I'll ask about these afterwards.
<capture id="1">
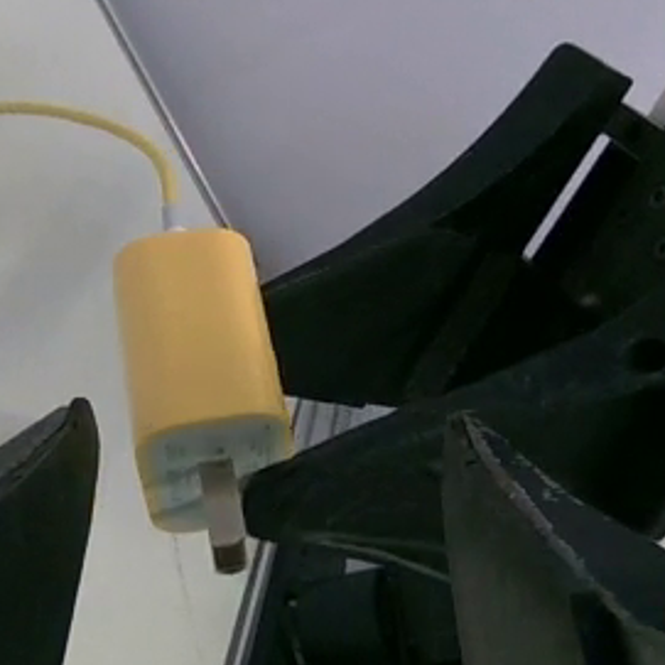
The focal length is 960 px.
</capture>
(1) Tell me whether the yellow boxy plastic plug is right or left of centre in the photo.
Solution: left
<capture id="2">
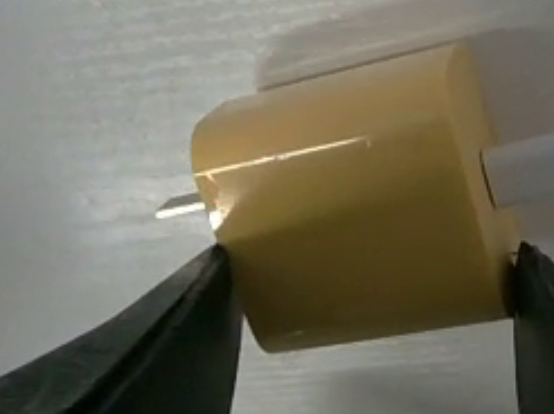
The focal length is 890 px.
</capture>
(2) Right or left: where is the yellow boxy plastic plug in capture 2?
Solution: right
